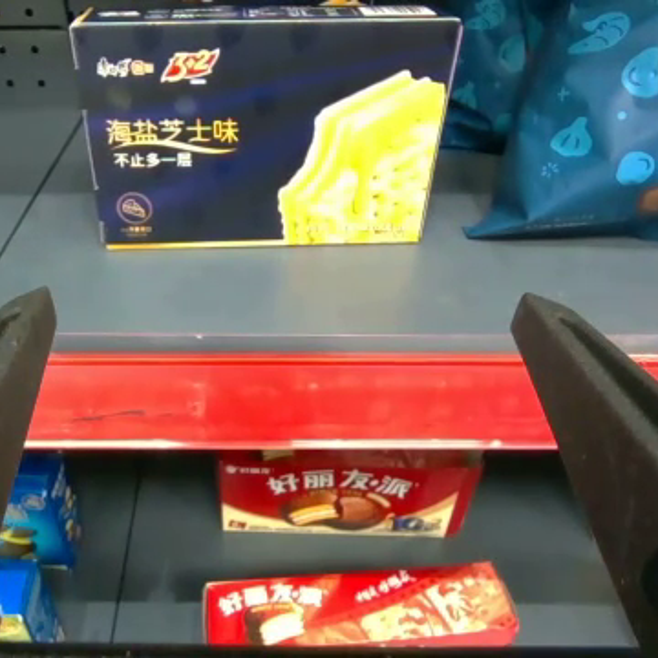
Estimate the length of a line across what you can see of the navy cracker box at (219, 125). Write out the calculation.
True size ≈ 16.5 cm
Opposite edges: (84, 127), (442, 122)
Size in the image = √((442 - 84)² + (127 - 122)²) = 358 px
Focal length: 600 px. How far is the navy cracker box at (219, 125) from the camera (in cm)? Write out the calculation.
Depth = focal length × true size / size in the image = 600 × 16.5 / 358 = 27.7 cm
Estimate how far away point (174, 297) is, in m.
0.275
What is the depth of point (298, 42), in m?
0.248
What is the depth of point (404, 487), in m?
0.600
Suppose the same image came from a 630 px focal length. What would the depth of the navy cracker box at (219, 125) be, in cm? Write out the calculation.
Depth = focal length × true size / size in the image = 630 × 16.5 / 358 = 29.0 cm
